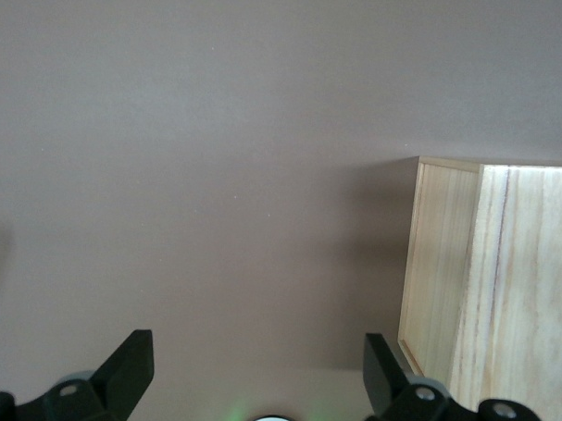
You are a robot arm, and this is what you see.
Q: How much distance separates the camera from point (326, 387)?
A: Close to 69.1 centimetres.
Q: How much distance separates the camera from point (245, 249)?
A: Close to 64.6 centimetres.
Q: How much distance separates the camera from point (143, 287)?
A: Close to 66.6 centimetres.
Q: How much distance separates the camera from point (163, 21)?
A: Close to 58.0 centimetres.
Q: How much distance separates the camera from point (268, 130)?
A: Close to 60.7 centimetres.
